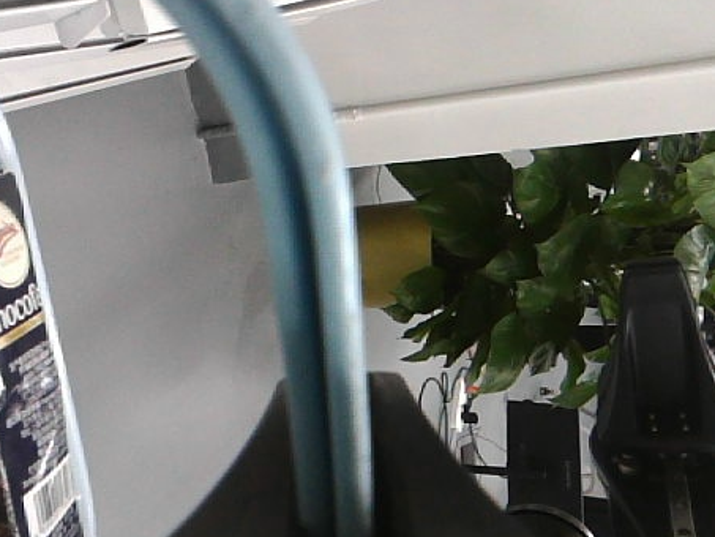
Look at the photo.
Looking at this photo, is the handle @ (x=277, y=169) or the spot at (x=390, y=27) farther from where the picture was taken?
The spot at (x=390, y=27).

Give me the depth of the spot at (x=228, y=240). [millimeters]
1671 mm.

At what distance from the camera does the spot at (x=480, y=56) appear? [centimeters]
126.6 cm.

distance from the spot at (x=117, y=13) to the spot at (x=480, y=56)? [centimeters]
95.8 cm.

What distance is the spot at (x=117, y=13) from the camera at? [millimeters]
390 mm.

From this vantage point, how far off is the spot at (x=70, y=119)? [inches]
49.9 in.

